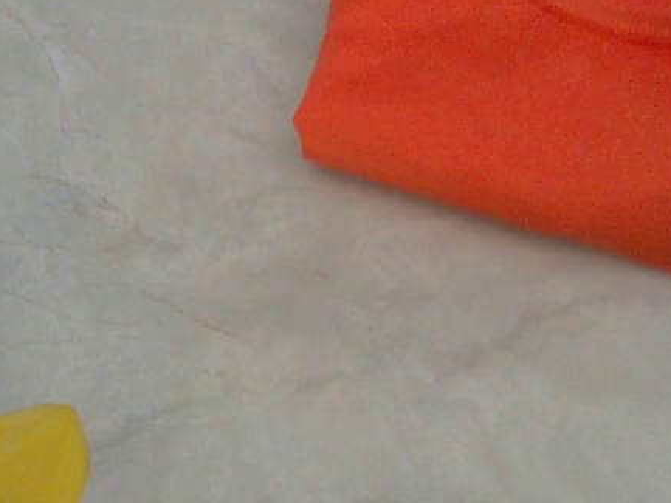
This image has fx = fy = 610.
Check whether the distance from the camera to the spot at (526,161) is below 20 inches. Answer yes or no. yes
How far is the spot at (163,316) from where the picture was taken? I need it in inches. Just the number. 9.1
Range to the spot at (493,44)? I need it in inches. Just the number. 9.2
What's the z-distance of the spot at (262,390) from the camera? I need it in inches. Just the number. 8.7
